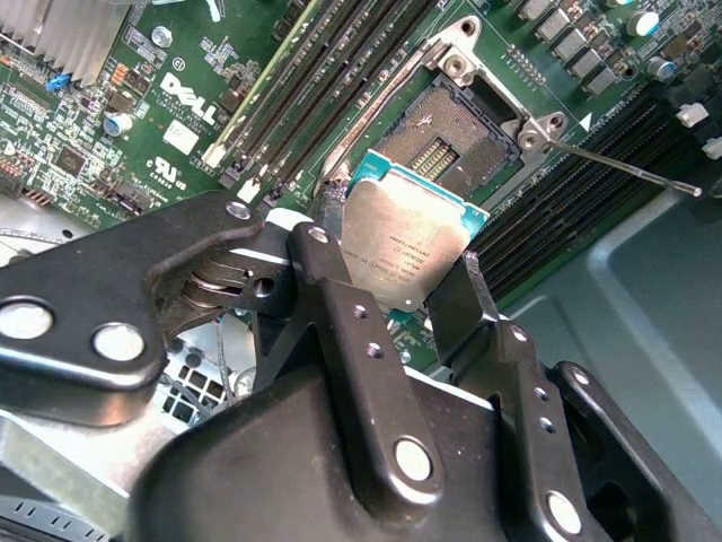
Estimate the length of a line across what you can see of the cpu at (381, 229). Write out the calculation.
Actual span ~ 4.1 cm
Edge pixels: (343, 208), (450, 267)
Span in the image = sqrt((450 - 343)**2 + (267 - 208)**2) = 122 px
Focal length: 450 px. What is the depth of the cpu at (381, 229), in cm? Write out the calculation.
Distance from the camera = focal length * actual span / span in the image = 450 * 4.1 / 122 = 15.1 cm
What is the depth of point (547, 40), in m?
0.17
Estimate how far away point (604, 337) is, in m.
0.19
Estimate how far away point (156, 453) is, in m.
0.06
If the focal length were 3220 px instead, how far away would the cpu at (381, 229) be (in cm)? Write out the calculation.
Distance from the camera = focal length * actual span / span in the image = 3220 * 4.1 / 122 = 108.2 cm
